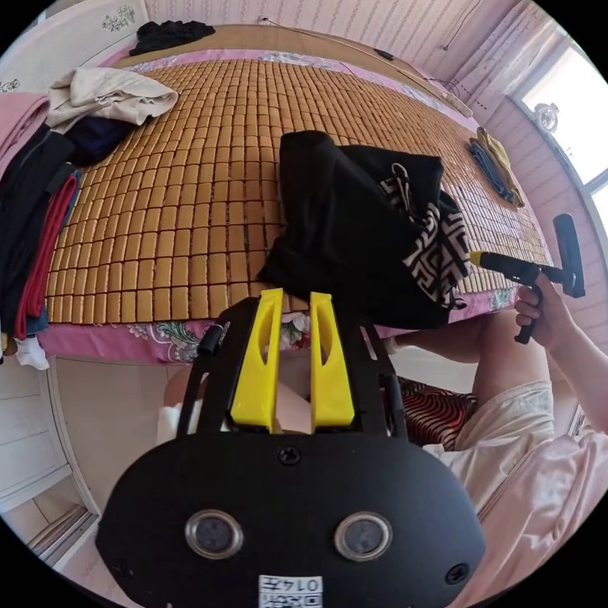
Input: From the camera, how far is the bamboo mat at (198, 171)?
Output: Around 0.258 m.
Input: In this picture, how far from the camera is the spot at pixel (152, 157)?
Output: Around 0.241 m.
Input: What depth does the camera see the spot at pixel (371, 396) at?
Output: Around 0.069 m.
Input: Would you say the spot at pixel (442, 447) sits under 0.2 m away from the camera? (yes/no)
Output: No.
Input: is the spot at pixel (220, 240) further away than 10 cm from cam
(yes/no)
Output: Yes.
